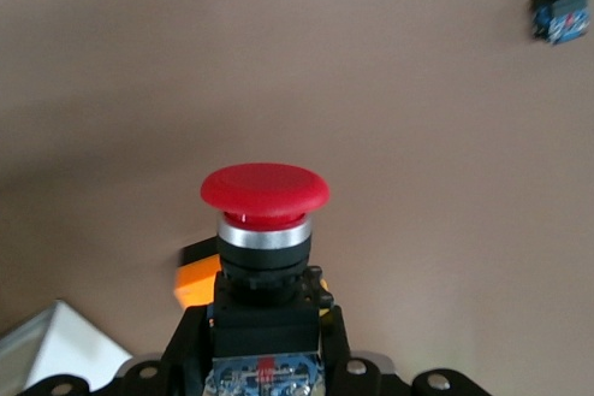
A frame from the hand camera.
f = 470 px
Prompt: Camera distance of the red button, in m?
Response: 0.131 m.

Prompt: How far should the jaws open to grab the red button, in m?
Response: 0.037 m.

